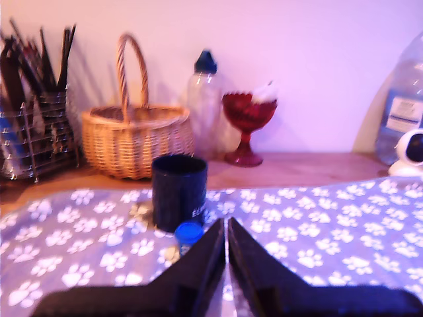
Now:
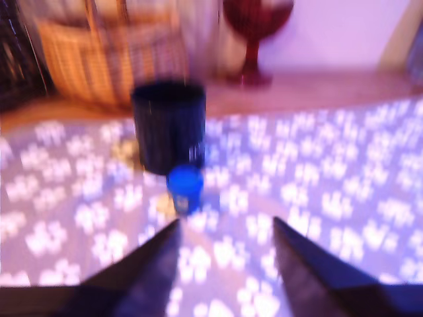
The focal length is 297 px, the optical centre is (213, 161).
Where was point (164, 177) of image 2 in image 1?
[172, 233]
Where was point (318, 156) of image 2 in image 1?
[297, 221]
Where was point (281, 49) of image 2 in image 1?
[270, 136]
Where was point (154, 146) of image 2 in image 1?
[166, 207]
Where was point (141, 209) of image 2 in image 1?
[152, 257]
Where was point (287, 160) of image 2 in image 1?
[271, 223]
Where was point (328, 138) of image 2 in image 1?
[305, 208]
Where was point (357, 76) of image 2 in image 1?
[333, 160]
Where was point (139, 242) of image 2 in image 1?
[150, 279]
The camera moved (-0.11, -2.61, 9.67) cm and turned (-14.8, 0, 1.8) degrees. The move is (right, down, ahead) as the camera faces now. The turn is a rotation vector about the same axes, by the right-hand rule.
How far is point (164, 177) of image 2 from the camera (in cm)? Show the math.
Match in image 1: (172, 233)
Lens distortion: small
With the camera's turn undone = (172, 233) rotated by (14.8, 0, -1.8) degrees = (174, 156)
Shift in y = 156 − 177 = -21 px
Pixels from centre = 156 − 161 = -5 px
Depth = (focal length × move down − pixels from centre × move ahead) / shift = (297 × (-2.61) − (-5) × 9.67) / (-21) = (-775.17 − (-48.35)) / (-21) = -726.82 / (-21) = 34.6 cm
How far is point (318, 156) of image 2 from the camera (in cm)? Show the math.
Match in image 1: (297, 221)
Lens distortion: small
With the camera's turn undone = (297, 221) rotated by (14.8, 0, -1.8) degrees = (296, 141)
Shift in x = 296 − 318 = -22 px
Pixels from centre = 296 − 213 = 83 px
Depth = (focal length × move right − pixels from centre × move ahead) / shift = (297 × (-0.11) − 83 × 9.67) / (-22) = (-32.67 − 802.61) / (-22) = -835.28 / (-22) = 38.0 cm
